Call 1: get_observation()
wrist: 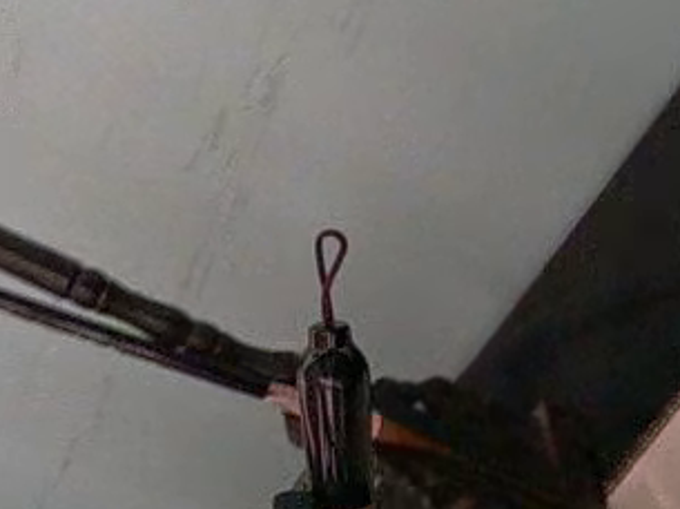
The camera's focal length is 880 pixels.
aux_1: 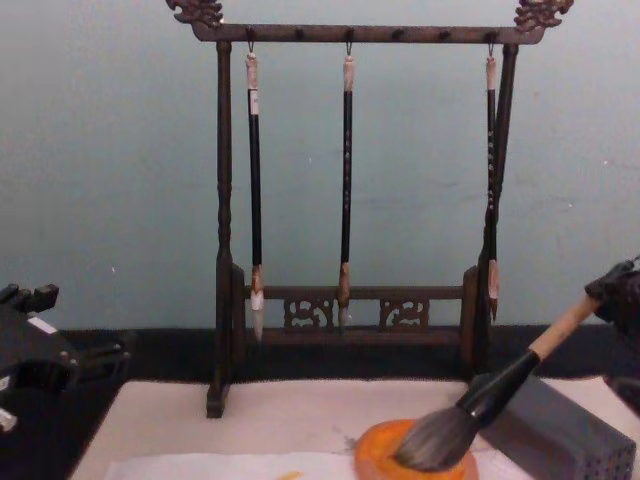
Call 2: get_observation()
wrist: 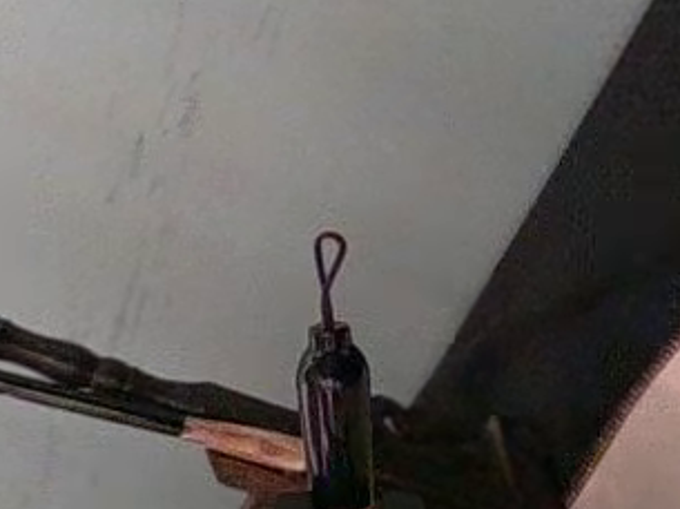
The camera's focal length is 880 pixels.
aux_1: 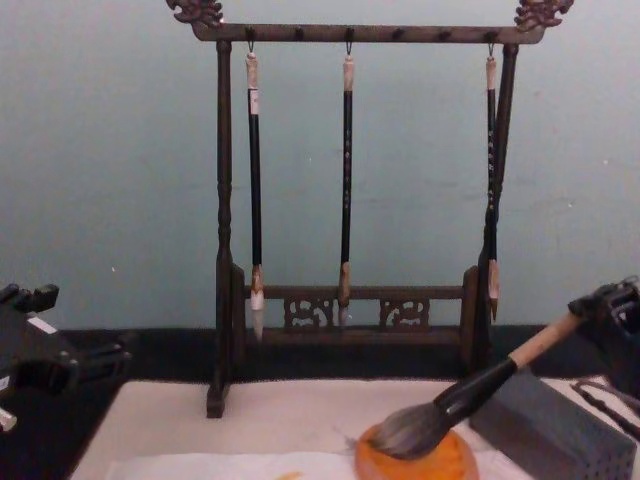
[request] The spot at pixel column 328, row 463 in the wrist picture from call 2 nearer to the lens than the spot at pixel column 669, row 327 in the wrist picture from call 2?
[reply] Yes.
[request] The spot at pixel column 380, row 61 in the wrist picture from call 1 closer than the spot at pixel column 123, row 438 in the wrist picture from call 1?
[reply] Yes.
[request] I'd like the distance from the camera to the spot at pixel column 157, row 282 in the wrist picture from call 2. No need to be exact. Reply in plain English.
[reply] Roughly 44 cm.
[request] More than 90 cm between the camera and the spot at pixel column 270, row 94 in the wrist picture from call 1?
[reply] No.
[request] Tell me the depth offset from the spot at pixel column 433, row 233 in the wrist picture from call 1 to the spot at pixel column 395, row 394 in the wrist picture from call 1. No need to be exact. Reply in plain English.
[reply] That's about -14 cm.
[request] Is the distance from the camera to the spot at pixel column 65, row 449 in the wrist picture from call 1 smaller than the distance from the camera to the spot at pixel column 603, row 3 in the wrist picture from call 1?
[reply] No.
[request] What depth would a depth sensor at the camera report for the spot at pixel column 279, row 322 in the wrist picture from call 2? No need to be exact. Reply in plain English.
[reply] It's about 45 cm away.
